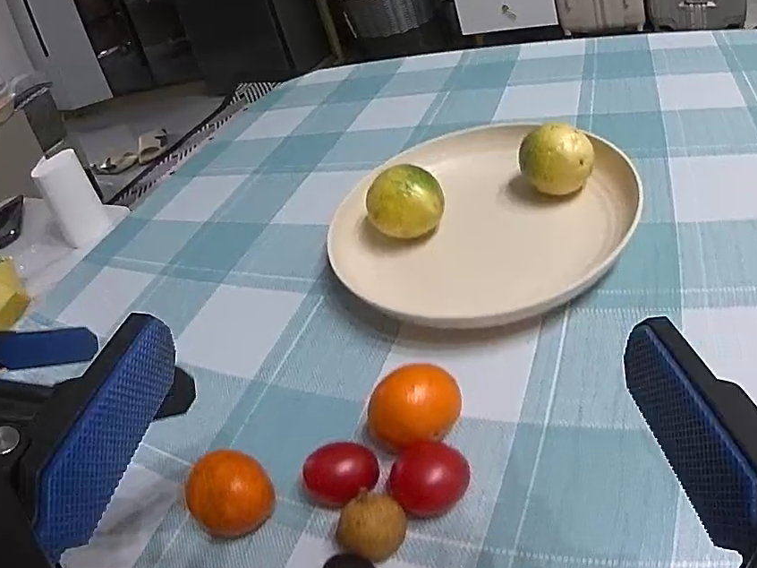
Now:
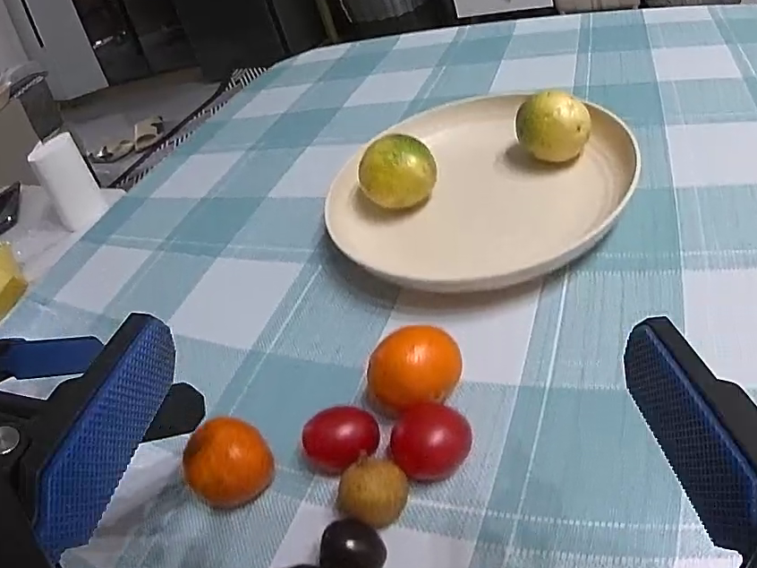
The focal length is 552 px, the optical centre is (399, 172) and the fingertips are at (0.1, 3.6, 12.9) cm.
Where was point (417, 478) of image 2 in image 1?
[415, 514]
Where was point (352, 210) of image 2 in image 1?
[357, 240]
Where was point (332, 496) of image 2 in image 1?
[332, 530]
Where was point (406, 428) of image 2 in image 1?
[405, 466]
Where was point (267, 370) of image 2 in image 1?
[269, 401]
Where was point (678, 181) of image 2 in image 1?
[680, 216]
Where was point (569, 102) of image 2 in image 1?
[572, 136]
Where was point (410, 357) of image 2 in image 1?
[410, 396]
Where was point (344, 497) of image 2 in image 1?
[344, 532]
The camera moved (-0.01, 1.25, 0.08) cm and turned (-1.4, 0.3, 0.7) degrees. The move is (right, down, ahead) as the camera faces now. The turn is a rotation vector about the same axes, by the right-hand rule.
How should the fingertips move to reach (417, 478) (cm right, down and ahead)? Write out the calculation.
In image 1: (415, 514)
Lens distortion: too large to triangulate
Depth by eye ~ 20.0 cm
Right of the camera ~ 0.7 cm
Down from the camera ~ 12.5 cm
From the fingertips = (right, down, depth) - fingertips = (0.7, 12.5, 20.0) - (0.1, 3.6, 12.9) = (0.6, 8.9, 7.1) cm
Would closing now pinch that exact spot? no
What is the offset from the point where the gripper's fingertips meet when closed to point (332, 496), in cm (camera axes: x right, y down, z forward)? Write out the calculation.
In image 1: (332, 530)
Lens distortion: too large to triangulate
Depth by eye ~ 21.2 cm
Right of the camera ~ -3.0 cm
Down from the camera ~ 14.3 cm
From the fingertips = (right, down, depth) - fingertips = (-3.0, 14.3, 21.2) - (0.1, 3.6, 12.9) = (-3.1, 10.7, 8.3) cm
Would closing now pinch that exact spot? no
